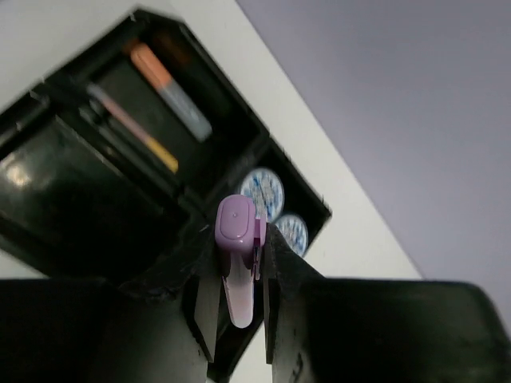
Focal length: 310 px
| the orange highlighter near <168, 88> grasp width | 1 inch. |
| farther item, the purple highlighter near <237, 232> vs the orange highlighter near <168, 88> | The orange highlighter. |
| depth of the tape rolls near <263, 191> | 14 inches. |
